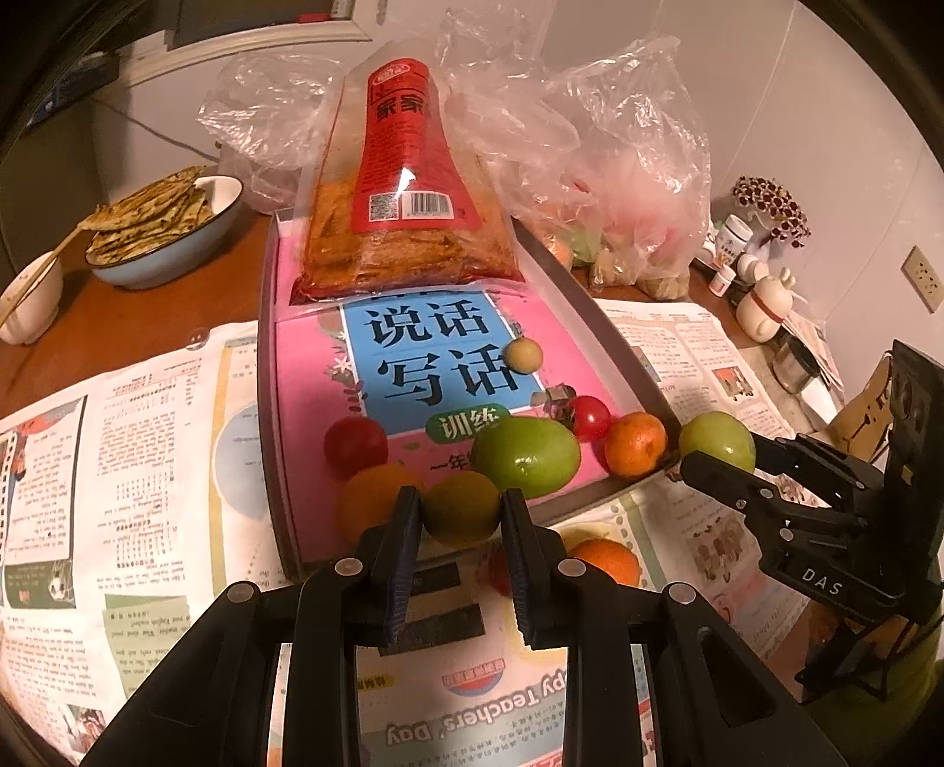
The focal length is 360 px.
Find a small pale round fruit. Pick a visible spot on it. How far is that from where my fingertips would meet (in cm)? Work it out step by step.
Where the fingertips would meet: pixel (464, 498), depth: about 13.1 cm
Small pale round fruit: pixel (523, 354), depth: about 22.3 cm
Forward = object depth - fingertip depth = 22.3 - 13.1 = 9.2 cm
Right of the fingertips: about 3.6 cm
Down from the fingertips: about -6.5 cm
Distance = sqrt(forward^2 + right^2 + down^2) = sqrt(9.2^2 + 3.6^2 + (-6.5)^2) = 11.8 cm
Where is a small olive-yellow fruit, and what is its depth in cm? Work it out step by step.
Pixel: (462, 508)
Edges: (461, 471), (461, 547)
Size in pixels = 547 - 471 = 76 px
Real size: about 2.5 cm
Distance from the camera = focal length * real size / size in pixels = 360 * 2.5 / 76 = 11.8 cm
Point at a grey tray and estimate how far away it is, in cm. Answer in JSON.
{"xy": [269, 378], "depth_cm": 17.9}
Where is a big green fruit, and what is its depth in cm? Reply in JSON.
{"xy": [525, 455], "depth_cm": 15.5}
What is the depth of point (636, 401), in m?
0.227
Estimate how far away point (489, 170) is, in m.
0.288
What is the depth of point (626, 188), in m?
0.260
